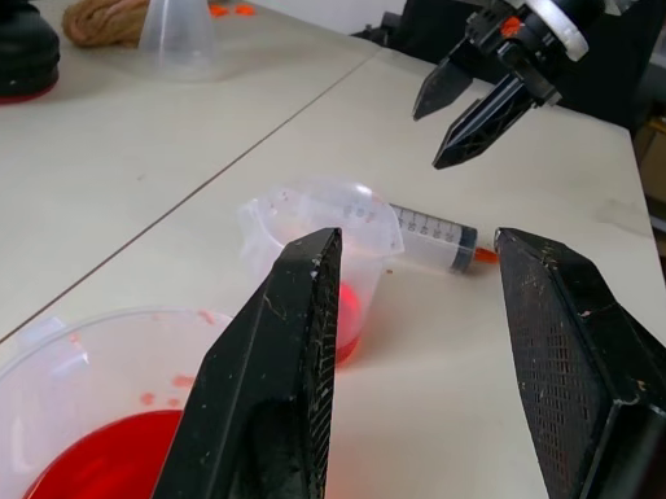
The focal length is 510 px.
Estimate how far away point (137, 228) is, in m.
0.347
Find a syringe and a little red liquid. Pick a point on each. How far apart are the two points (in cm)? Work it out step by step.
Syringe: at (439, 244), depth ≈ 37.6 cm
Little red liquid: at (114, 454), depth ≈ 18.2 cm
Offset in the image plane ≈ 15.5 cm
Depth offset = 37.6 - 18.2 = 19.4 cm
Distance = √(offset in the image plane² + depth offset²) = √(15.5² + 19.4²) = 24.8 cm
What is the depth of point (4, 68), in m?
0.416
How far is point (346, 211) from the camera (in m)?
0.294
